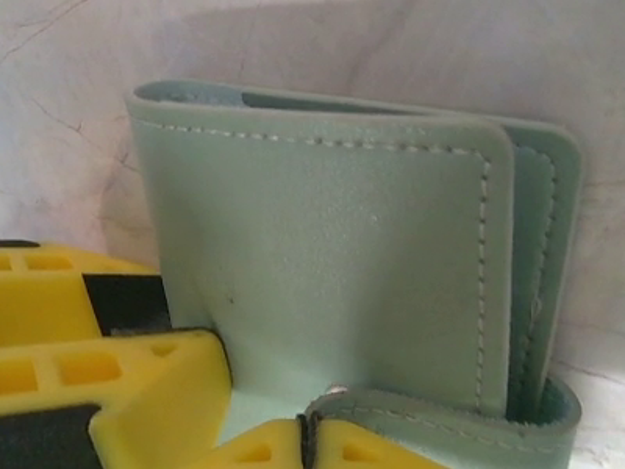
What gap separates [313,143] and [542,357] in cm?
4.9

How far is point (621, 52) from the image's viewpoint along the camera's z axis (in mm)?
79

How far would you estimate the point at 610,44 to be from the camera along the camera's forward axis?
0.079m

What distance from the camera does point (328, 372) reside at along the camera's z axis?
0.346ft

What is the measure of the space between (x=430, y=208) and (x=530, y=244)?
0.018 meters

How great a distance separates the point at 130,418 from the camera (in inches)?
3.58

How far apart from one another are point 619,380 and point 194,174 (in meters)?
0.076

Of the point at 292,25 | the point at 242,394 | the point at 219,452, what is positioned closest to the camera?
the point at 219,452

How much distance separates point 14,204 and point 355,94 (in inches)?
4.50

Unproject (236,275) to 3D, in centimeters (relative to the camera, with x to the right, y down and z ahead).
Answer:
(-1.3, 0.7, 10.8)

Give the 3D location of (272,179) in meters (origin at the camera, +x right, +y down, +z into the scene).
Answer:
(-0.006, -0.009, 0.094)

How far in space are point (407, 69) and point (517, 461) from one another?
6.1 cm

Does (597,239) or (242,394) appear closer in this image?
(597,239)

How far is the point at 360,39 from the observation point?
0.097 metres

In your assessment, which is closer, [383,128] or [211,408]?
[383,128]

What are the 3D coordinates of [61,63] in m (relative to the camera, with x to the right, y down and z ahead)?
(-0.056, -0.038, 0.135)

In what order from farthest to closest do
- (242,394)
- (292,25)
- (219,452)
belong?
1. (242,394)
2. (292,25)
3. (219,452)

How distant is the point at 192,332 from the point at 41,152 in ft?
0.230

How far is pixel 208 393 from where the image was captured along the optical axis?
0.377ft

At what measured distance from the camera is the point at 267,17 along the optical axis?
0.104m

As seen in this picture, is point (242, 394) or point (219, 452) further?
point (242, 394)

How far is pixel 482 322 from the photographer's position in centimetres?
8.6

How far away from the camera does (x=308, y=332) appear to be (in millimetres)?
104
